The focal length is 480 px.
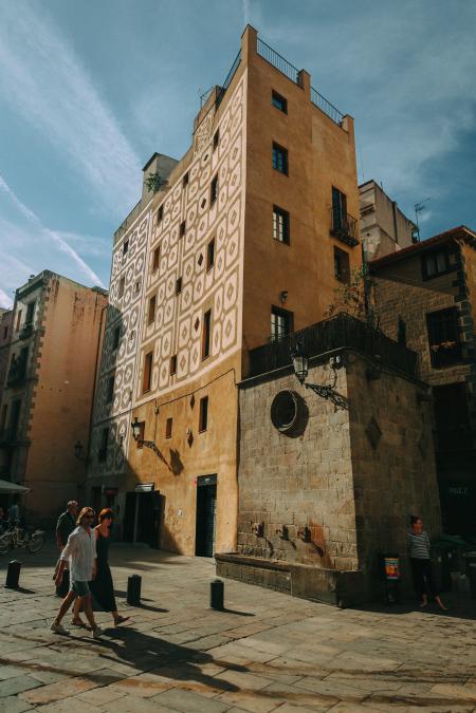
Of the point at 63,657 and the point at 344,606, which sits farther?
the point at 344,606

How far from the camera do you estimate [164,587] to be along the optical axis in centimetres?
1041

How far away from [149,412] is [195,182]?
10390 millimetres

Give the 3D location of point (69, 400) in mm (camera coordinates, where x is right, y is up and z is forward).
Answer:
(-9812, -2584, 28031)

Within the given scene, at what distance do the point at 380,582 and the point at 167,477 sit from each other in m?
9.81

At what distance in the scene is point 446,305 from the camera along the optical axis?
18703mm

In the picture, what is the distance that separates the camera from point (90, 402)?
28484 millimetres

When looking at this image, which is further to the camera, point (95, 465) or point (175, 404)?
point (95, 465)

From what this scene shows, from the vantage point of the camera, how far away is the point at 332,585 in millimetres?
9305

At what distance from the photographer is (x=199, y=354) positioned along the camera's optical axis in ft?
58.1

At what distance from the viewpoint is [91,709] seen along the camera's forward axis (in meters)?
4.36

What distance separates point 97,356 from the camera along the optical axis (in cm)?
2983

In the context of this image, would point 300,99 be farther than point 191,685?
Yes

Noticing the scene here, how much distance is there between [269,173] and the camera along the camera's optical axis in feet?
56.5

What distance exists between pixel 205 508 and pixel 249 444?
3444 millimetres

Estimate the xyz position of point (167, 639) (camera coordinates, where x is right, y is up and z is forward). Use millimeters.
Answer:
(-960, -3869, 6578)

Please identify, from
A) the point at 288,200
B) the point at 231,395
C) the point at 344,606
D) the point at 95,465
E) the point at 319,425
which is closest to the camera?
the point at 344,606

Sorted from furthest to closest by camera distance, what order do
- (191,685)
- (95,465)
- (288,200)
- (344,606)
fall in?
(95,465) > (288,200) > (344,606) > (191,685)

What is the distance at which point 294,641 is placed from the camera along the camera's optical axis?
264 inches

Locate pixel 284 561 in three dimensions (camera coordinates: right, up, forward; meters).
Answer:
(1.11, -4.94, 11.60)

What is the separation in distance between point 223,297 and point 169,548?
906 cm

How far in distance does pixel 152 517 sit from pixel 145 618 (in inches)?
453

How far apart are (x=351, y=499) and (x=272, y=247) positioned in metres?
9.21
